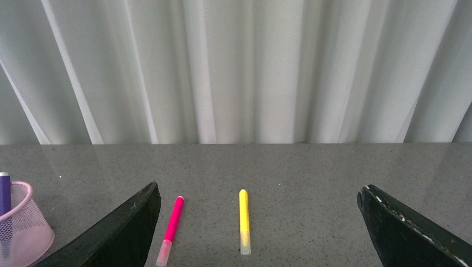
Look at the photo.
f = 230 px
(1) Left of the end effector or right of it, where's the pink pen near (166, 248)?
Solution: Left
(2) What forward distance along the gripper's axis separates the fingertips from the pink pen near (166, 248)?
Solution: Approximately 5.6 inches
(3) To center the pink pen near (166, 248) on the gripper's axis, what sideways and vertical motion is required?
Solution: Left 4.8 inches, down 9.9 inches
